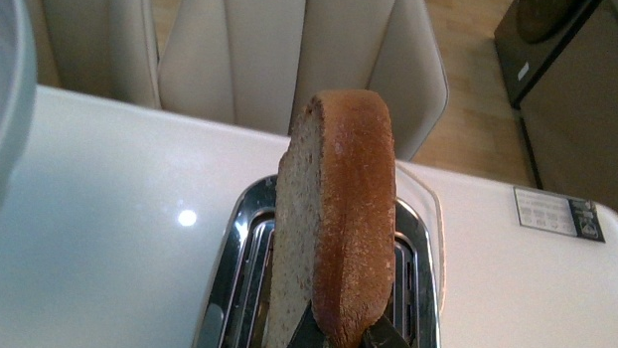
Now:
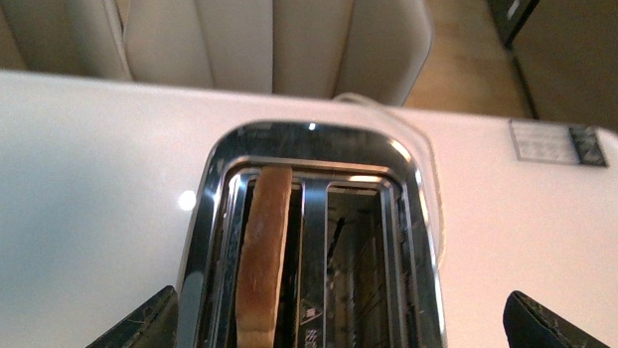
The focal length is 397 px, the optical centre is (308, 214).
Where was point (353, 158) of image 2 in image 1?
hidden
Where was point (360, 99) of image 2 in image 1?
hidden
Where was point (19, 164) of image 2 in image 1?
[44, 176]
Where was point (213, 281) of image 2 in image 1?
[231, 324]
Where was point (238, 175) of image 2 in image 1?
[263, 224]
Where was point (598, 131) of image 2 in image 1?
[597, 207]
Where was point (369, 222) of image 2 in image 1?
hidden
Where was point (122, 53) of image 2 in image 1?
[155, 81]
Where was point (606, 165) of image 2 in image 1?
[603, 240]
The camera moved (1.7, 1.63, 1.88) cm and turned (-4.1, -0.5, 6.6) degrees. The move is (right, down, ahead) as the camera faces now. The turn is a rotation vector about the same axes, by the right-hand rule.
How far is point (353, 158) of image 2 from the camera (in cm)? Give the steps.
In image 1: hidden, so can't triangulate
Depth by eye ~ 27.3 cm
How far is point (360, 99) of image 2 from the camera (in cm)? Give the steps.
In image 1: hidden, so can't triangulate
Depth by eye ~ 58.9 cm
